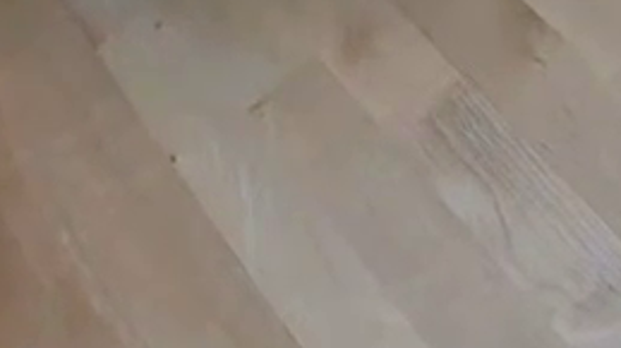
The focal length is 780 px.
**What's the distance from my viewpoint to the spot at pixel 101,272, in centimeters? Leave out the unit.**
40.8

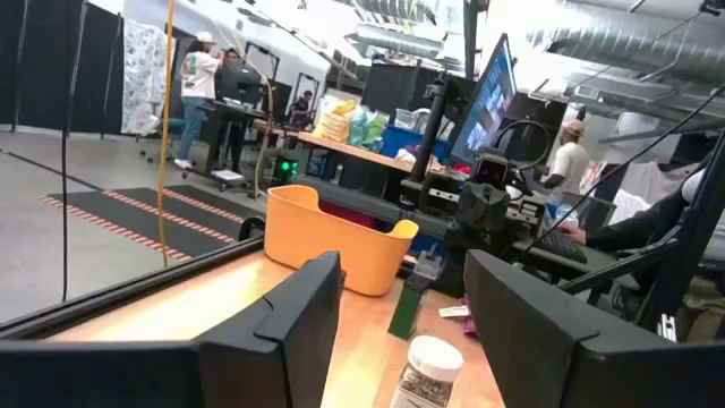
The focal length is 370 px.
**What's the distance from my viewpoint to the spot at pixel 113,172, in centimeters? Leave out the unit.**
393.2

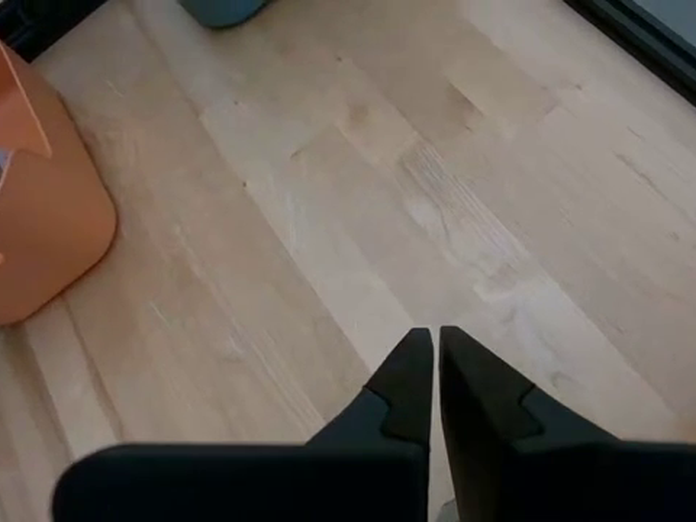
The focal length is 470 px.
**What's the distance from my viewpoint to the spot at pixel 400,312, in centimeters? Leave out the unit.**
33.6

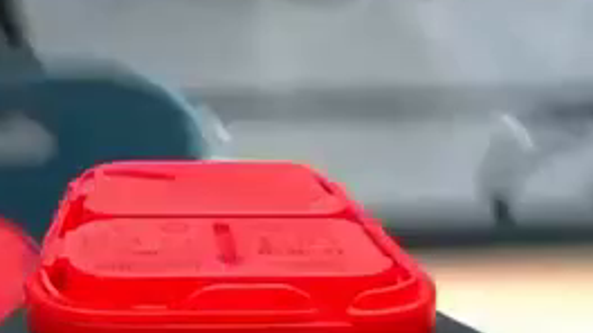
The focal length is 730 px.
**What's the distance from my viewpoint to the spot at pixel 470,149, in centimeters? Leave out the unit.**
187.3

